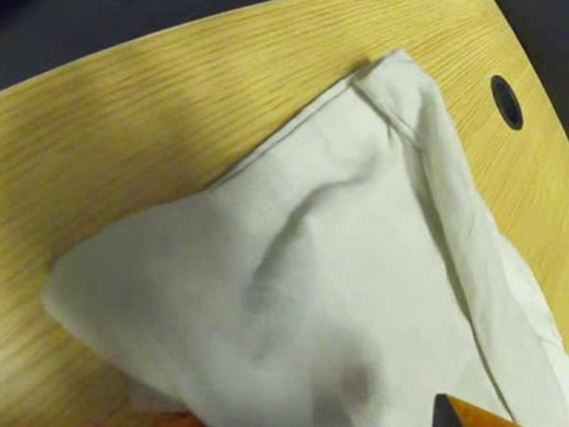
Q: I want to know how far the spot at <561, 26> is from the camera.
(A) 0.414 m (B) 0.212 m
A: (A)
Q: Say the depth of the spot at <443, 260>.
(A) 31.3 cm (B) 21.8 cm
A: (B)
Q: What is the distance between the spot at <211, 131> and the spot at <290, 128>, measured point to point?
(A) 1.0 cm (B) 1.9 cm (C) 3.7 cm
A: (C)
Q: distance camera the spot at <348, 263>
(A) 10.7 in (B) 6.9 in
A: (B)
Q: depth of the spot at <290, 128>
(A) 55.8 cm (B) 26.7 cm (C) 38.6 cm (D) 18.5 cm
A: (D)
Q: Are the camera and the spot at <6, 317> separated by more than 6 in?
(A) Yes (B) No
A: (B)
